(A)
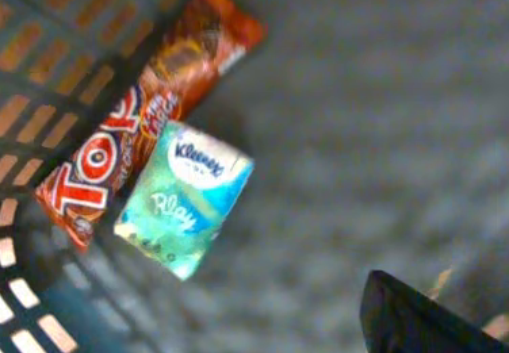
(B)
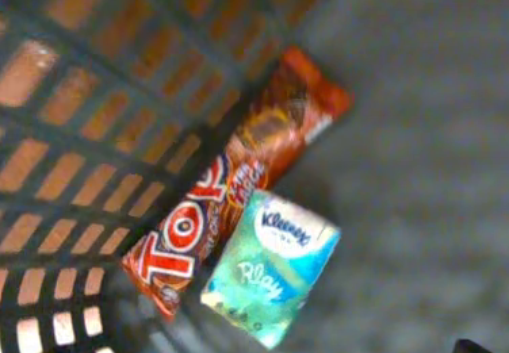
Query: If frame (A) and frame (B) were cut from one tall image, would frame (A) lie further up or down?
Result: down
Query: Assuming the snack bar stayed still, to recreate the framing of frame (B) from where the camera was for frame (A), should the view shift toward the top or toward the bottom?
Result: toward the top
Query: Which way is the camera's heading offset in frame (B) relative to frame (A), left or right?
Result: left
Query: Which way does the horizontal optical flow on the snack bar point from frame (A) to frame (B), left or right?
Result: right
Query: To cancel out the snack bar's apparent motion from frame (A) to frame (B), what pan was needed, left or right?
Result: right
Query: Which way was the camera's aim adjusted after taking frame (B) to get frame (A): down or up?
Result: down
